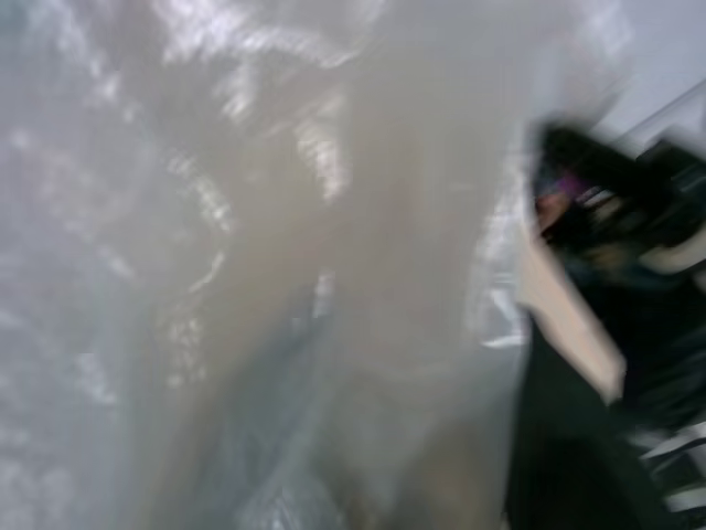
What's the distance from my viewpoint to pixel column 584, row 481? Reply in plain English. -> Along the camera's viewing axis, pixel column 584, row 481 is 4.1 in out.
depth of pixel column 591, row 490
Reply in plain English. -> The z-distance from the camera to pixel column 591, row 490 is 4.0 in.
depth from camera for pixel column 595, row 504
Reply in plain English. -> Pixel column 595, row 504 is at a depth of 3.9 in.
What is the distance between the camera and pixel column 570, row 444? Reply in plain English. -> In camera coordinates, pixel column 570, row 444 has a depth of 4.6 in.
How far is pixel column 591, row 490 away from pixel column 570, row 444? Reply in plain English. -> Taking depth into account, pixel column 591, row 490 and pixel column 570, row 444 are 0.6 in apart.
